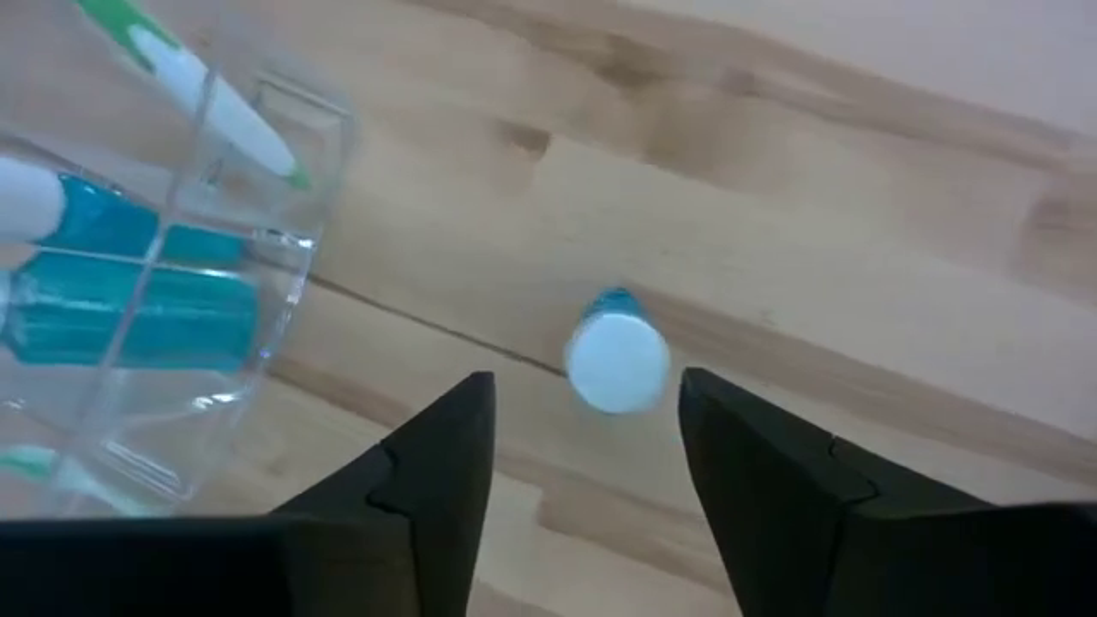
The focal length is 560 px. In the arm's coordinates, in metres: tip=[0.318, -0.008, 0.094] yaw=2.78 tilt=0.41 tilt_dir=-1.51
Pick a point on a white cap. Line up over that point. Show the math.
White cap: pixel (614, 359)
Spot straight below the gripper: (606, 387)
Error right in the picture ≈ 0.002 m
Error up in the picture ≈ 0.007 m
Picture right, in the arm's axes = (cos(yaw), sin(yaw)) = (cos(2.78), sin(2.78)) = (-0.935, 0.354)
Picture up, in the arm's axes = (-sin(yaw), cos(yaw)) = (-0.354, -0.935)
Move = error right × picture right + error up × picture up = 0.002 × (-0.935, 0.354) + 0.007 × (-0.354, -0.935) = (-0.004, -0.006) m
Goal = tip + move = (0.318, -0.008) + (-0.004, -0.006) = (0.314, -0.014) m
Distance to move = √((-0.004)² + (-0.006)²) = 0.007 m
Lined up already (within 0.02 m)? 0.007 < 0.02, so yes
